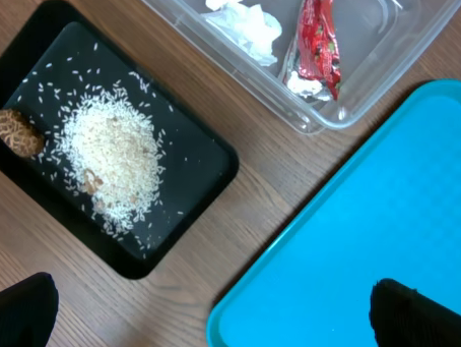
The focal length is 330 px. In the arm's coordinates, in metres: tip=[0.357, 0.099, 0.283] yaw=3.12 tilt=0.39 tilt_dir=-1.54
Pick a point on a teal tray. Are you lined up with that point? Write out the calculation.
Teal tray: at (420, 218)
Spot straight below the gripper: (220, 189)
Offset right in the picture ≈ 0.232 m
Offset up in the picture ≈ -0.030 m
Picture right, in the arm's axes = (cos(yaw), sin(yaw)) = (cos(3.12), sin(3.12)) = (-1.000, 0.022)
Picture up, in the arm's axes = (-sin(yaw), cos(yaw)) = (-0.022, -1.000)
Move = offset right × picture right + offset up × picture up = 0.232 × (-1.000, 0.022) + (-0.030) × (-0.022, -1.000) = (-0.231, 0.035) m
New position = tip + move = (0.357, 0.099) + (-0.231, 0.035) = (0.126, 0.134) m
Length of the move = √((-0.231)² + 0.035²) = 0.234 m
Lined up (within 0.02 m)? 0.234 ≥ 0.02, so no
